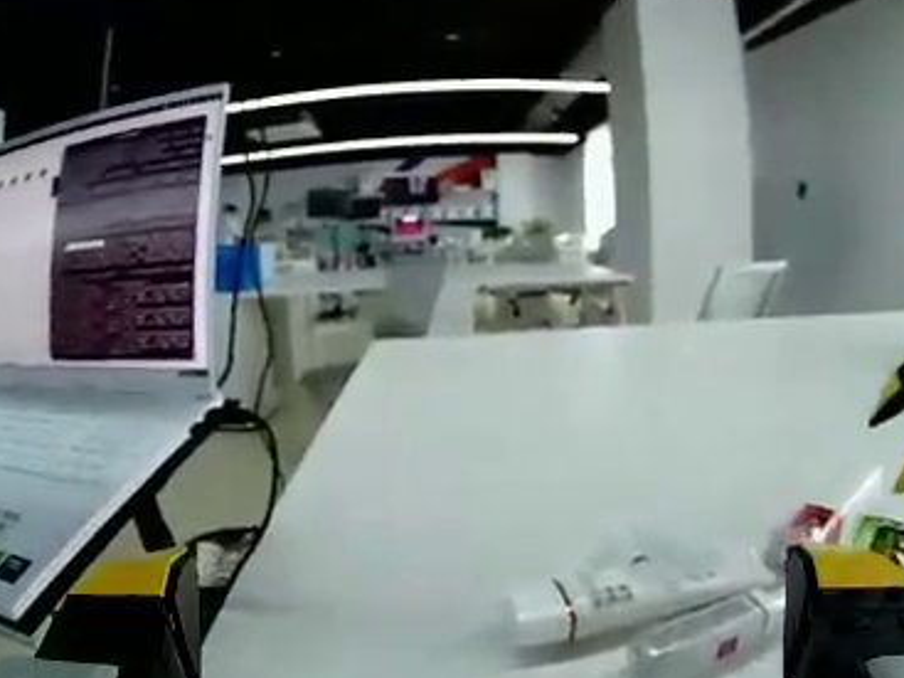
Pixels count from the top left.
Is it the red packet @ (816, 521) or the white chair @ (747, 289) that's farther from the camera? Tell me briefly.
The white chair is deeper.

